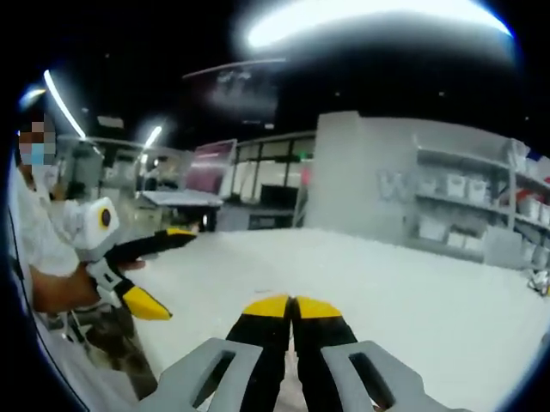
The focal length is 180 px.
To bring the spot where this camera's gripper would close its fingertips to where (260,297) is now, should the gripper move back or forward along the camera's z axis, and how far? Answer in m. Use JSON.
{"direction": "forward", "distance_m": 0.173}

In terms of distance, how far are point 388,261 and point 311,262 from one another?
1.181 feet

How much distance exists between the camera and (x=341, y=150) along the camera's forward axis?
2.768 meters

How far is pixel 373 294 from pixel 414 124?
9.963ft

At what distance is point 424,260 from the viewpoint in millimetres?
688

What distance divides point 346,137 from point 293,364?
121.61 inches

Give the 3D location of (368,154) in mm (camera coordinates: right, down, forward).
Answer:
(1291, -929, 2595)

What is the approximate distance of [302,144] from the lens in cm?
385.0

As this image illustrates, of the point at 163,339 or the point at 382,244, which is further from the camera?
the point at 382,244

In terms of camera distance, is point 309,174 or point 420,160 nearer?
point 420,160

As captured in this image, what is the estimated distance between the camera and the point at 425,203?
6.757 feet

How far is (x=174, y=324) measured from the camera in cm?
17.7

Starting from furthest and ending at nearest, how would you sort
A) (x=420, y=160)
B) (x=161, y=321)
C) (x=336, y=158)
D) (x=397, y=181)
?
1. (x=336, y=158)
2. (x=397, y=181)
3. (x=420, y=160)
4. (x=161, y=321)

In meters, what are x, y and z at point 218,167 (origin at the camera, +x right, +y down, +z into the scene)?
(-0.266, -0.177, 0.661)

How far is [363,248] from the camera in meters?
0.841

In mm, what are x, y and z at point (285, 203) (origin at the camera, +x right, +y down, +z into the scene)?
(-22, -168, 3257)

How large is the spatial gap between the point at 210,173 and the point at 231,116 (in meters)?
0.251

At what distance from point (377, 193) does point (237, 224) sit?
209.9cm

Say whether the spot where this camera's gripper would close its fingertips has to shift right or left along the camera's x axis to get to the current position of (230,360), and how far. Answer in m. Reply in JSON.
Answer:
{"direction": "left", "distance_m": 0.032}

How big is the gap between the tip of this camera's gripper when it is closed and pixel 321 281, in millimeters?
306

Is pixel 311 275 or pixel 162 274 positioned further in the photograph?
pixel 311 275

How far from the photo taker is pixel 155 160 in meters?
3.732

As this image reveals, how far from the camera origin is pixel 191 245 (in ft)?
1.619

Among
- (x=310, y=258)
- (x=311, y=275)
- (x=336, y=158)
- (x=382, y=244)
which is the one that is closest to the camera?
(x=311, y=275)

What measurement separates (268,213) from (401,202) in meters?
1.989

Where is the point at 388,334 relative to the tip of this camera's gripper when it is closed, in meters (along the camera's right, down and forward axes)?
(0.148, 0.134, 0.077)

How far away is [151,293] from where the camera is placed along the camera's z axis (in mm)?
222
